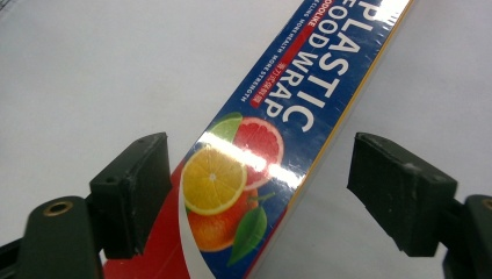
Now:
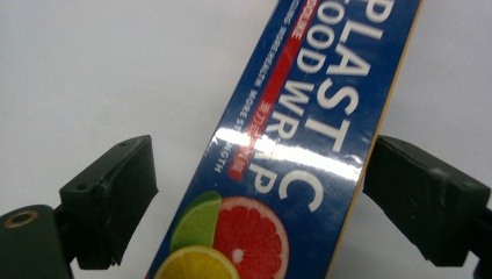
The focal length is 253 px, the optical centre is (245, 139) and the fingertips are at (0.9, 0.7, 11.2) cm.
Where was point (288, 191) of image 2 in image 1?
[289, 117]
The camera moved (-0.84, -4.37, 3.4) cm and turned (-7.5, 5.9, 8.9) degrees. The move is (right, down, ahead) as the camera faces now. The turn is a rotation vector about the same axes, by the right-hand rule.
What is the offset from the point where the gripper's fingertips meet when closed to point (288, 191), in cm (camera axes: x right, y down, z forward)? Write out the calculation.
Same point in image 1: (289, 117)
Lens distortion: small
With the camera's turn undone = (289, 117) rotated by (7.5, -5.9, -8.9) degrees = (257, 79)
Disparity in y = 79 − 191 = -112 px
Pixels from centre = 79 − 139 = -60 px
Depth = (focal length × move down − pixels from centre × move ahead) / disparity = (253 × (-4.37) − (-60) × 3.4) / (-112) = (-1105.61 − (-204)) / (-112) = -901.61 / (-112) = 8.1 cm
Right of the camera = (x − centre x) × depth / focal length = (288 − 245) × 8.1 / 253 = 1.4 cm
Down from the camera = (y − centre y) × depth / focal length = (191 − 139) × 8.1 / 253 = 1.7 cm
Offset = (right, down, depth) − fingertips = (1.4, 1.7, 8.1) − (0.9, 0.7, 11.2) = (0.5, 1.0, -3.1) cm
Between the fingers? maybe
